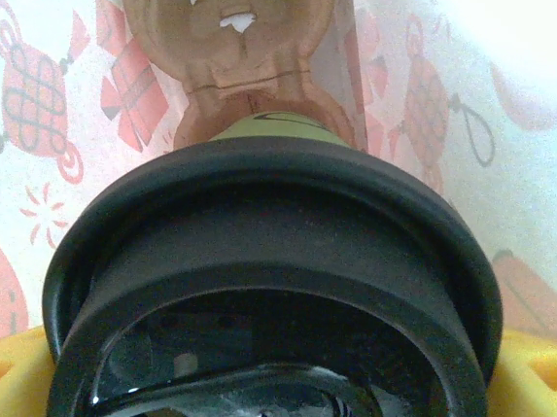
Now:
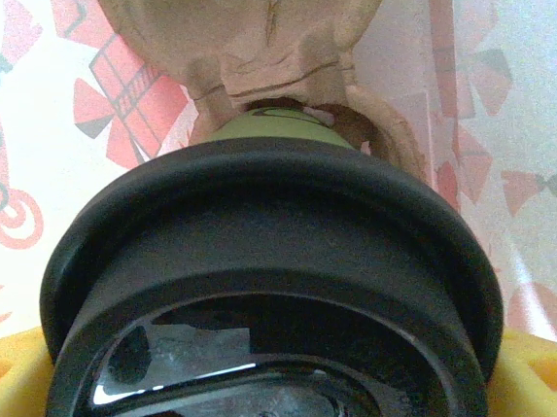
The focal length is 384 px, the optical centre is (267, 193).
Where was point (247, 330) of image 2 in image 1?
moved
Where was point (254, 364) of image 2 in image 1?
moved
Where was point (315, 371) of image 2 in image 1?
moved
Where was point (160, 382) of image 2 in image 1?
on the gripper
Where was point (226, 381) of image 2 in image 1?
moved
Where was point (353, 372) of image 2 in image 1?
on the gripper
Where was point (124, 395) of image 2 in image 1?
on the gripper
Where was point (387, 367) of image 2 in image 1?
on the gripper
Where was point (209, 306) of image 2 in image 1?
on the gripper
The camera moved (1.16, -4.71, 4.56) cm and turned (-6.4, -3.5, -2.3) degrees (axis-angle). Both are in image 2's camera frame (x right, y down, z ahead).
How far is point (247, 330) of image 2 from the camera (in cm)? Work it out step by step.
Same point in image 1: it moved, so can't triangulate
Depth by eye ≈ 7.5 cm
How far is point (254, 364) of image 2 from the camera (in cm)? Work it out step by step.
Same point in image 1: it moved, so can't triangulate
Depth by eye ≈ 7.5 cm
